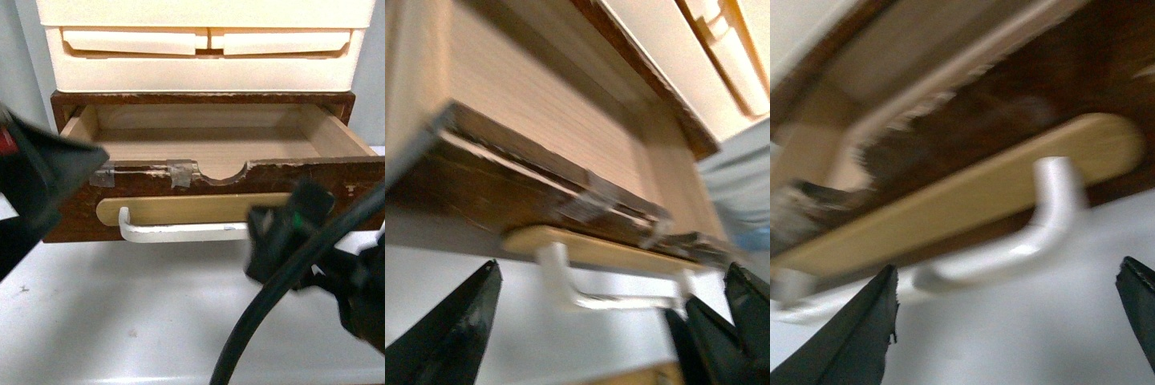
How far off are the gripper fingertips from the handle at (1032, 240) (millimeters)? 18 mm.
